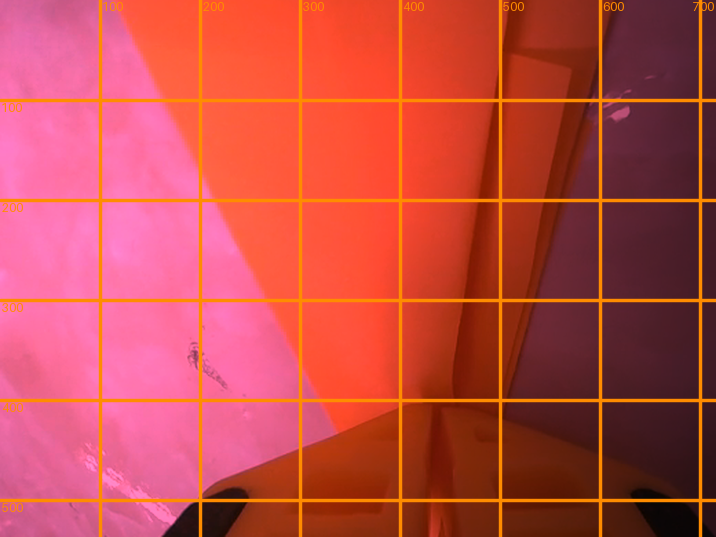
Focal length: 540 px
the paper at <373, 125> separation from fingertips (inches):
2
